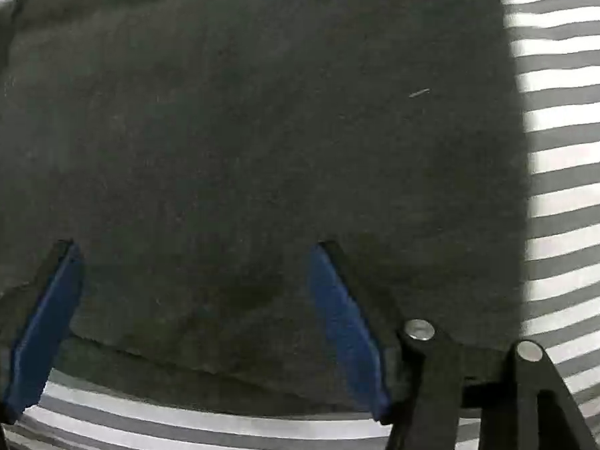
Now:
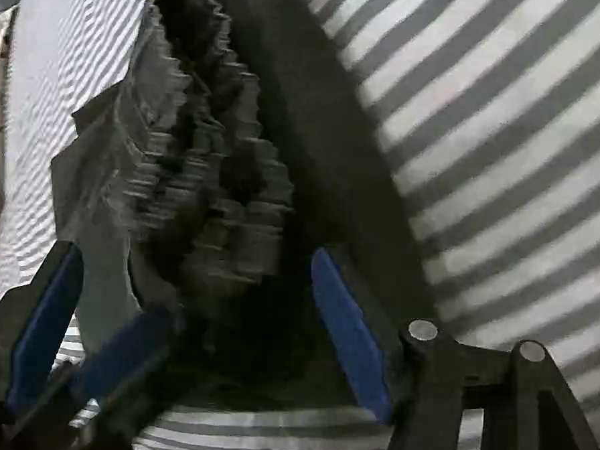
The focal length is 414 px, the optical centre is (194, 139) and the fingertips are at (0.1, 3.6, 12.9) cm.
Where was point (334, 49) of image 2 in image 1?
[514, 67]
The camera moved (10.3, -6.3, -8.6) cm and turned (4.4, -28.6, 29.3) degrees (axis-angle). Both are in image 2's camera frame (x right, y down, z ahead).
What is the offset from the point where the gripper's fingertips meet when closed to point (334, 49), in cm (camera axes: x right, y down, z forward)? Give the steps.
Match in image 1: (514, 67)
Lens distortion: too large to triangulate
Depth ≈ 15.9 cm
Right of the camera ≈ 5.7 cm
Down from the camera ≈ -3.7 cm
Offset = (right, down, depth) - fingertips = (5.7, -3.7, 15.9) - (0.1, 3.6, 12.9) = (5.6, -7.3, 3.0) cm
Is that point where the fingertips would close? no
